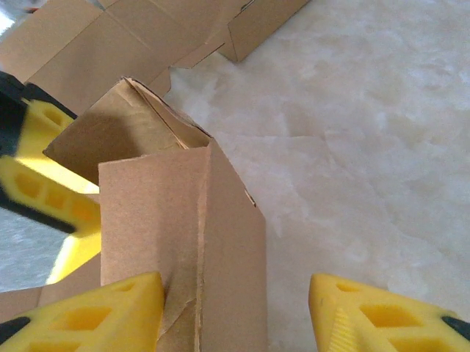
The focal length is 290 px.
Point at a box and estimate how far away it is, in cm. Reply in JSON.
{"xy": [181, 218], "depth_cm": 9.7}
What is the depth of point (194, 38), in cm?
32.1
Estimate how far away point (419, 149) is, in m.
0.237
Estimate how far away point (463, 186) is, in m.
0.221
